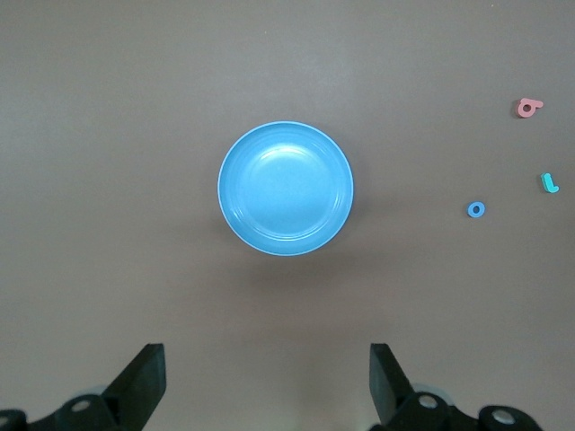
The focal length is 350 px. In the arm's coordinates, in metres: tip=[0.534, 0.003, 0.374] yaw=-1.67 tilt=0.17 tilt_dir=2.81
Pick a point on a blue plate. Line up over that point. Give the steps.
Blue plate: at (286, 180)
Going straight down, the gripper lands at: (292, 197)
Gap right in the image ≈ -0.010 m
Gap up in the image ≈ 0.027 m
Image right, in the arm's axes = (cos(yaw), sin(yaw)) = (cos(-1.67), sin(-1.67)) = (-0.099, -0.995)
Image up, in the arm's axes = (-sin(yaw), cos(yaw)) = (0.995, -0.099)
Move = gap right × image right + gap up × image up = -0.010 × (-0.099, -0.995) + 0.027 × (0.995, -0.099) = (0.028, 0.007) m
New position = tip + move = (0.534, 0.003) + (0.028, 0.007) = (0.562, 0.010) m
Distance to move = √(0.028² + 0.007²) = 0.029 m
Lined up before moving (within 0.02 m)? 0.029 ≥ 0.02, so no
